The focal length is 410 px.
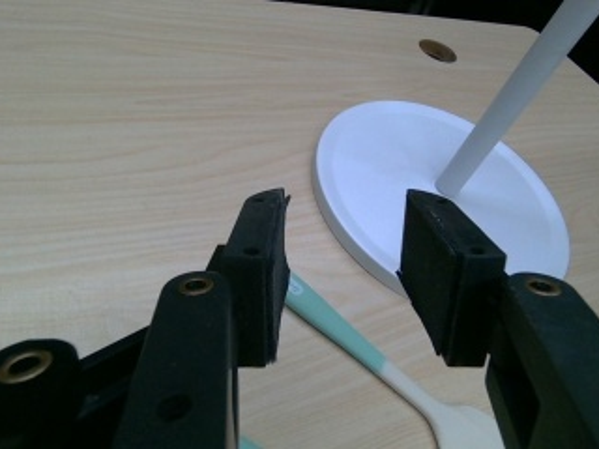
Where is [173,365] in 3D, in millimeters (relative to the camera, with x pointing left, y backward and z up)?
(18, -57, -20)

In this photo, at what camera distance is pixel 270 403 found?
199mm

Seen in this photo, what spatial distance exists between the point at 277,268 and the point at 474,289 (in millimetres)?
40

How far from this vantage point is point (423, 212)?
96 millimetres

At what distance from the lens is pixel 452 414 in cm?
21.5

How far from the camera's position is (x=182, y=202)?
26.0cm

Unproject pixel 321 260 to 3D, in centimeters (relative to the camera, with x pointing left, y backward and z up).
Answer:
(-1.4, -25.6, -2.3)

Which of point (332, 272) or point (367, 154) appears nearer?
point (332, 272)

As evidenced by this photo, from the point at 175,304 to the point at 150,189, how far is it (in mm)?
207

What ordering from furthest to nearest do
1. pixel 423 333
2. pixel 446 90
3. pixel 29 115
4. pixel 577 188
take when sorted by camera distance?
pixel 446 90, pixel 577 188, pixel 29 115, pixel 423 333

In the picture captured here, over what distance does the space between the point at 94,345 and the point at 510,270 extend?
25.7 centimetres

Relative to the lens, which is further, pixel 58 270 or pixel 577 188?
pixel 577 188

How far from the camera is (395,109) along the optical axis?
1.184ft

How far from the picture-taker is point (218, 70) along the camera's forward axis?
353mm

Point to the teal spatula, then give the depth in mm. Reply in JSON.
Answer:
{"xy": [362, 354], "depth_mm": 219}

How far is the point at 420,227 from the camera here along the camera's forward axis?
3.85 inches

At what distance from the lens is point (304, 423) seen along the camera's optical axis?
0.645 feet

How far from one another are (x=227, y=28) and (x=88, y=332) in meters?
0.315
